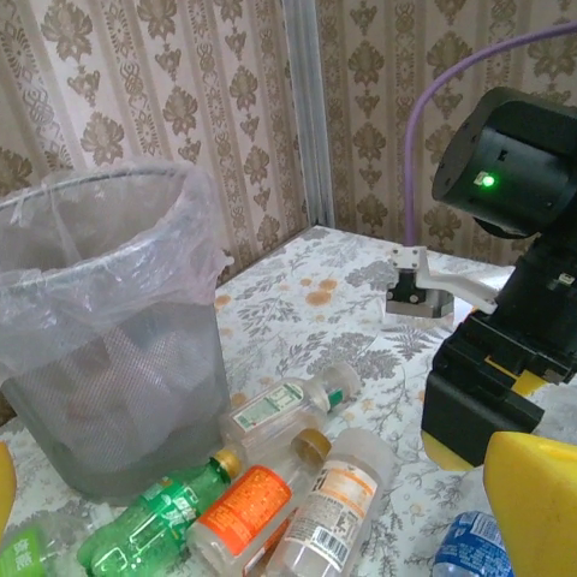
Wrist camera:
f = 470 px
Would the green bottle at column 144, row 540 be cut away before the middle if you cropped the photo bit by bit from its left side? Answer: Yes.
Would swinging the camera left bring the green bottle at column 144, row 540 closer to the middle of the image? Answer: Yes.
